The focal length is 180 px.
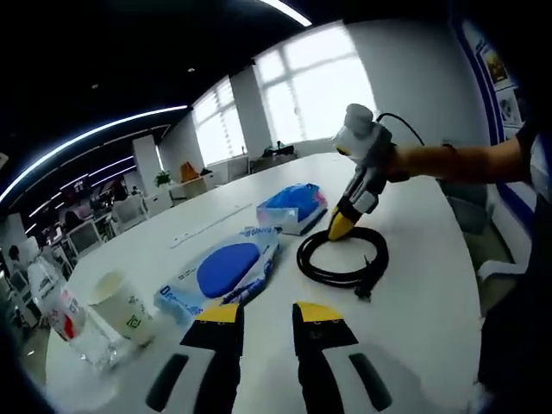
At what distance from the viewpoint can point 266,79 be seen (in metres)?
2.491

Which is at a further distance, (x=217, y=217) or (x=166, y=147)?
(x=166, y=147)

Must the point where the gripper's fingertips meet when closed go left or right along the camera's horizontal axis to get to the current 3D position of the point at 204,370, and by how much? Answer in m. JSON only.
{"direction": "left", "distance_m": 0.020}

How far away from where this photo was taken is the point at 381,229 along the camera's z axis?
27.4 cm

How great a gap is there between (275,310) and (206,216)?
1.505ft

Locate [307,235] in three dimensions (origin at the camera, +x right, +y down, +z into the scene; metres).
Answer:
(0.061, 0.028, 0.320)

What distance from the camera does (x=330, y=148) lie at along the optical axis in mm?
2327

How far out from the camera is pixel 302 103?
7.668 ft

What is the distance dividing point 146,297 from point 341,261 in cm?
31.4

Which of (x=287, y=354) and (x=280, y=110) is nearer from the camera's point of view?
(x=287, y=354)

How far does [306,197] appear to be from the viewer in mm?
353

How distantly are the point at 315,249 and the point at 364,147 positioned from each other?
0.542ft

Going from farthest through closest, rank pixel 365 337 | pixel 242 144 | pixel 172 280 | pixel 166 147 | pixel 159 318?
pixel 166 147
pixel 242 144
pixel 172 280
pixel 159 318
pixel 365 337

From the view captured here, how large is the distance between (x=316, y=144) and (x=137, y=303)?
271.3 centimetres

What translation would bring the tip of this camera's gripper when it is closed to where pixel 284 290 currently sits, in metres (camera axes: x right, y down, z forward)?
(0.016, 0.034, 0.084)

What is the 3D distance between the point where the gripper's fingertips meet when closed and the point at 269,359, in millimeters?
72

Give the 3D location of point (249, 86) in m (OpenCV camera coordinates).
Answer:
(-0.430, -2.481, 2.739)

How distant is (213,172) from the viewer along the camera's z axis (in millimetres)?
3592

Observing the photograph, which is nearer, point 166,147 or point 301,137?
point 301,137

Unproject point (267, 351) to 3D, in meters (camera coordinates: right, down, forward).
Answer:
(-0.005, 0.119, 0.135)

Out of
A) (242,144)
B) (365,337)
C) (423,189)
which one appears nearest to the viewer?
(365,337)

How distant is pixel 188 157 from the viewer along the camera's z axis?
16.504ft

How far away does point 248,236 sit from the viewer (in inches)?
12.86

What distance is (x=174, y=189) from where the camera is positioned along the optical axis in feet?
10.980

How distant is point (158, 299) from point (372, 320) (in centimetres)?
25.6

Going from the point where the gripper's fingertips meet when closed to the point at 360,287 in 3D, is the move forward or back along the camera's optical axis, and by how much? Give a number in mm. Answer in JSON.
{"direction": "forward", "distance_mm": 38}

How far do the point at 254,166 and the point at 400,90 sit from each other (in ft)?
8.312
